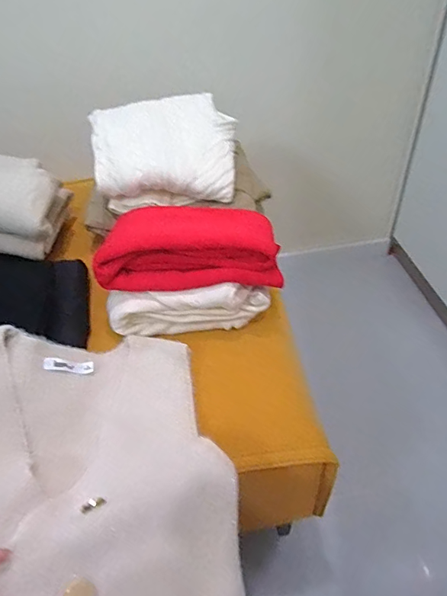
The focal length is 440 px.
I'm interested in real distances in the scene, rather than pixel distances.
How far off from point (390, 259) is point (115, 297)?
2.766 feet

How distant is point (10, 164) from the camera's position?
2.375ft

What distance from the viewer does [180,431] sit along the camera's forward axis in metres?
0.517

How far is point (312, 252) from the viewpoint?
49.15 inches

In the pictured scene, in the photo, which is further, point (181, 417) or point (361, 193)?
point (361, 193)

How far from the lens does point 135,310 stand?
1.980ft

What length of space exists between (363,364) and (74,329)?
800 millimetres

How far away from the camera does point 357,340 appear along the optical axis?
1.192 metres

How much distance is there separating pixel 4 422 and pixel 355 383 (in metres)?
0.879

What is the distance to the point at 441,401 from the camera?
1.009 meters

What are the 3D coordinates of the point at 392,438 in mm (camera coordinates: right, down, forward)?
(398, 331, 1037)

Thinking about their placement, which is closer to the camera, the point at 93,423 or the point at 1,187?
the point at 93,423

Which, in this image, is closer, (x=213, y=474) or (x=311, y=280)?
(x=213, y=474)

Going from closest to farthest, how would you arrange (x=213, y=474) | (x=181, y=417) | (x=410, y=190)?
(x=213, y=474), (x=181, y=417), (x=410, y=190)

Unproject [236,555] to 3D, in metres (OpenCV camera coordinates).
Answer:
(0.012, 0.254, 0.433)

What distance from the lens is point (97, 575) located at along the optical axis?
0.381 meters

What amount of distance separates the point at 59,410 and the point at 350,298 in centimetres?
88.1

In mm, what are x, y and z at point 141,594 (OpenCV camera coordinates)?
(-71, 256, 380)

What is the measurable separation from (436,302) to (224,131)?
0.714 m

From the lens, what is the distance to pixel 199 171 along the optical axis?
70.4 cm

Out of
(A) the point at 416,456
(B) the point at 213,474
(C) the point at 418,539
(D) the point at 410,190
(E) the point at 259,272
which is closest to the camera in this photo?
(B) the point at 213,474

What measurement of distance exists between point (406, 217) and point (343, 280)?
0.233m

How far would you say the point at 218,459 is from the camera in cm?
48.1
